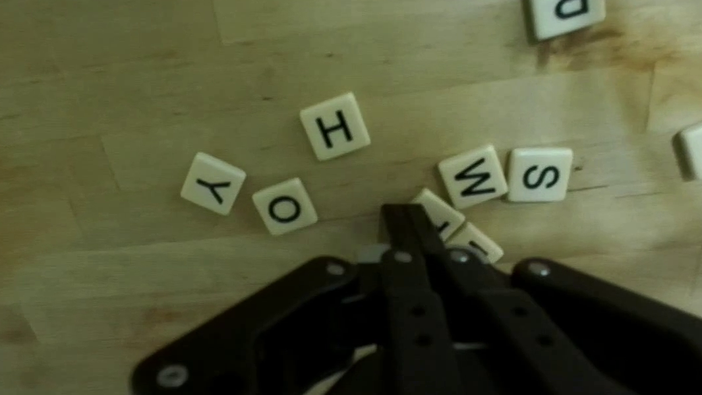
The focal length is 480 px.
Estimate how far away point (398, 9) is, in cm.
14.4
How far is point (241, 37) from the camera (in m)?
0.152
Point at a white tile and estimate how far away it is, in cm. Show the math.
Pixel: (333, 124)
Opposite edges: (308, 137), (362, 117)
Apparent size = √((362 − 308)² + (137 − 117)²) = 58 px
True size ≈ 1.9 cm
Depth = focal length × true size ÷ apparent size = 480 × 1.9 ÷ 58 = 15.7 cm
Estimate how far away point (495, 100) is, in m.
0.155
